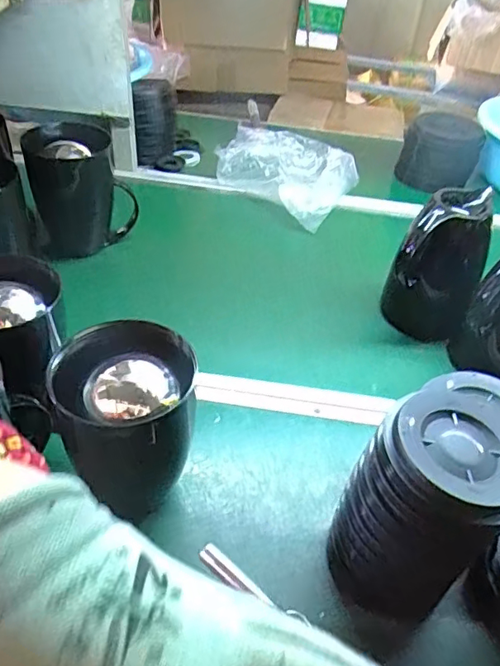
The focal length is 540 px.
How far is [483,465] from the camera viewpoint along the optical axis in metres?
0.42

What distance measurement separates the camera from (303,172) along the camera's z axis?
1.08 meters

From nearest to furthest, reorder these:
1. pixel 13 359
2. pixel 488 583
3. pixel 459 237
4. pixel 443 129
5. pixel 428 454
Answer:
pixel 428 454
pixel 488 583
pixel 13 359
pixel 459 237
pixel 443 129

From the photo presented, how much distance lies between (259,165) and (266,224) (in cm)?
12.9

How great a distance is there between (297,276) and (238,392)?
0.30m

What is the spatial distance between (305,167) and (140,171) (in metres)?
0.35

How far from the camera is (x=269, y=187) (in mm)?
1032

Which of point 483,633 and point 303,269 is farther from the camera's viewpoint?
point 303,269

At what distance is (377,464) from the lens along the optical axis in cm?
46.5

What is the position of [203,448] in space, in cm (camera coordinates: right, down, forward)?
(-5.4, 13.5, 63.1)

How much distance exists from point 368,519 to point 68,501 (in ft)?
1.11

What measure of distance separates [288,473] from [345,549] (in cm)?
11.1

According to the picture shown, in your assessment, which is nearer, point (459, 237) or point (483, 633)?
point (483, 633)

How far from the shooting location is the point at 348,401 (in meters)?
0.70

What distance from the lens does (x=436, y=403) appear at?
0.46m

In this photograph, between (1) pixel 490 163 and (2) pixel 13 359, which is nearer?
(2) pixel 13 359

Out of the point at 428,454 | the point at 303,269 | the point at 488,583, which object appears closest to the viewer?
the point at 428,454

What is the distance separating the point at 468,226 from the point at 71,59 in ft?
2.45

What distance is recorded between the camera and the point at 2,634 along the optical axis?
17.2cm

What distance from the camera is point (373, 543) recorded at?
0.50 m

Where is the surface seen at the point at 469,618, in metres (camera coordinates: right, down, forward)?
(0.212, 0.277, 0.523)

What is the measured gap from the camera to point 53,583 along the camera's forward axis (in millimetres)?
182

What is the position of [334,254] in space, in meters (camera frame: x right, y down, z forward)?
(0.151, -0.141, 0.963)
